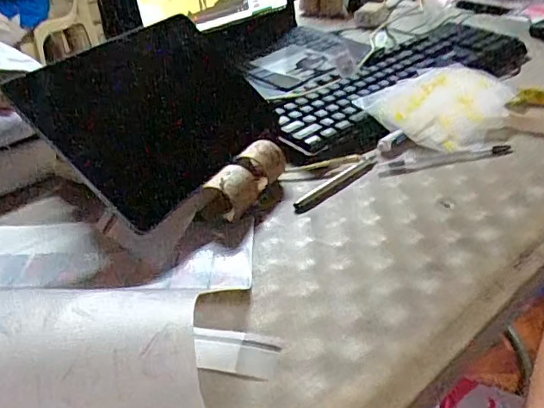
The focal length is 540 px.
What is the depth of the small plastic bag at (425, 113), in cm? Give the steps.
Edge pixels: (354, 104), (515, 92)
Actual span: about 20.1 cm
Apparent span = sqrt((515 - 354)^2 + (104 - 92)^2) = 161 px
Distance = focal length * actual span / apparent span = 540 * 20.1 / 161 = 67.4 cm
